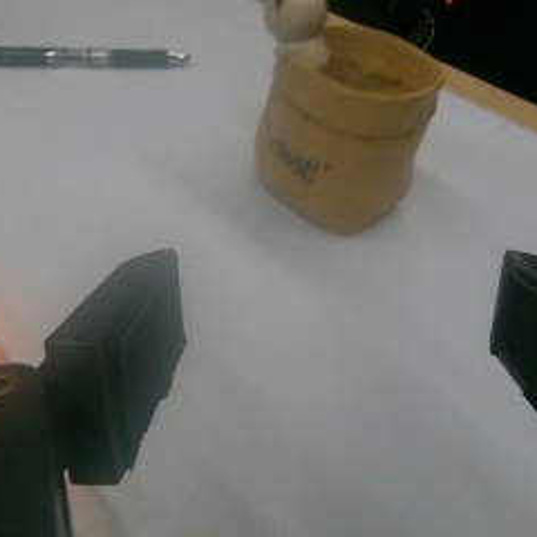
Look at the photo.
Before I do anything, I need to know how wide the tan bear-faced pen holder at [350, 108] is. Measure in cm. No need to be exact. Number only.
7
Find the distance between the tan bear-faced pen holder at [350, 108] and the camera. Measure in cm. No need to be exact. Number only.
20
